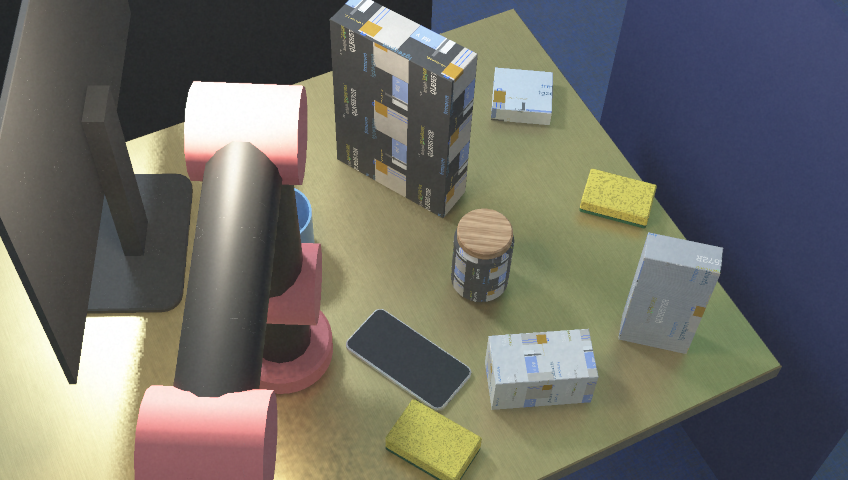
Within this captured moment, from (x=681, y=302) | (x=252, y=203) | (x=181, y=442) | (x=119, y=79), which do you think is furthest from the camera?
(x=119, y=79)

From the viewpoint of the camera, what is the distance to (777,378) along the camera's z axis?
1998 mm

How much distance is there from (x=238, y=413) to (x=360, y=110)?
2.214ft

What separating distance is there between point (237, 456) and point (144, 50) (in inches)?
46.15

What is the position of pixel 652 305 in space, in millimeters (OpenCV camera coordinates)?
(277, 79, 1442)

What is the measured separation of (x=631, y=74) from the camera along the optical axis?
6.820ft

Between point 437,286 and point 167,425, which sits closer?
point 167,425

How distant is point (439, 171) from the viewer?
1.547 m

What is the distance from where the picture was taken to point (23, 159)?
1123 millimetres

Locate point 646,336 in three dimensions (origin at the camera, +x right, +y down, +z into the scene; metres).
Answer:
(0.280, 0.122, 1.501)

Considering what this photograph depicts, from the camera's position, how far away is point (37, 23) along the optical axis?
1.177 metres

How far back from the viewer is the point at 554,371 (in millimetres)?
1418

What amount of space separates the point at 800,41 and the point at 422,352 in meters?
0.668

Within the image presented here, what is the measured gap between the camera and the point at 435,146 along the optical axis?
1.512 meters

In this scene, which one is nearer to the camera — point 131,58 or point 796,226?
point 796,226

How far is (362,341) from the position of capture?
4.928ft

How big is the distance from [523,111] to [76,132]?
0.653 m
